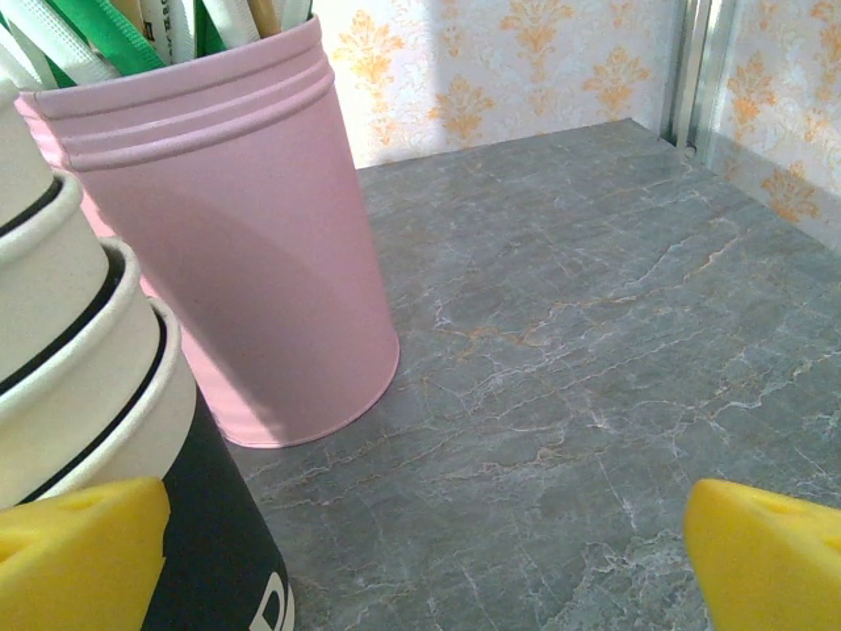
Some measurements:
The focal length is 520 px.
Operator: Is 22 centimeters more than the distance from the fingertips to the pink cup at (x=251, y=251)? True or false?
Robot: true
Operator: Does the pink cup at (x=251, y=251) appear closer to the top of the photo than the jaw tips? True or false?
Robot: true
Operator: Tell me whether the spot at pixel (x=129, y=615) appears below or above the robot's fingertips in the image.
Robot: below
